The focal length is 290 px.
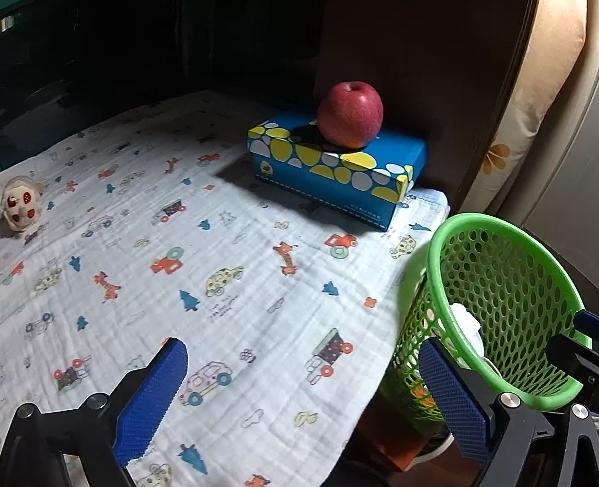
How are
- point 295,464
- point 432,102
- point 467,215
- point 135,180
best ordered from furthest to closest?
point 135,180
point 432,102
point 467,215
point 295,464

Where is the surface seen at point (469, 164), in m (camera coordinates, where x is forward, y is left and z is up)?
(0.387, -0.264, 0.126)

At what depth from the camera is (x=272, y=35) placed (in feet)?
1.873

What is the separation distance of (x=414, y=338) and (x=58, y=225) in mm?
532

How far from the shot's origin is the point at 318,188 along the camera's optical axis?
387 mm

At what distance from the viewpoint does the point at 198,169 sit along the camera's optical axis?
0.453m

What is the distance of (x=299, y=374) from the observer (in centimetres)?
23.8

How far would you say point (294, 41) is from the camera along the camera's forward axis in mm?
552

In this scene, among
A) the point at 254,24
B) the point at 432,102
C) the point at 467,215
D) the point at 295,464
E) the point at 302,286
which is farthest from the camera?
the point at 254,24

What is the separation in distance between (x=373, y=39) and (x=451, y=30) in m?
0.123

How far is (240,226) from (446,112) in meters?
0.340

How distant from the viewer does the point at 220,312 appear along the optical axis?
28.0 cm

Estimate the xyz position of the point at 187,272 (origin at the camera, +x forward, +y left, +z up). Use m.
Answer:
(0.310, 0.125, -0.032)

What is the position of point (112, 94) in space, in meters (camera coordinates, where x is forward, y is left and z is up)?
(0.544, 0.462, 0.376)

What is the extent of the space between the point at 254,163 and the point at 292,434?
35.8 cm

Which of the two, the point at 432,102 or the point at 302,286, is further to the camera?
the point at 432,102

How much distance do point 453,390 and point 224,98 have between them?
798 millimetres

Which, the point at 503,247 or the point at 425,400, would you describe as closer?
the point at 425,400

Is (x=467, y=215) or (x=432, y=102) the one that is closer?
(x=467, y=215)

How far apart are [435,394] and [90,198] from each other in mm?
518

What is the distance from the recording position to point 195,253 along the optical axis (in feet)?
1.084

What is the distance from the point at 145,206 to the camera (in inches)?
15.08

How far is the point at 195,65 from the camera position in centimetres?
69.1
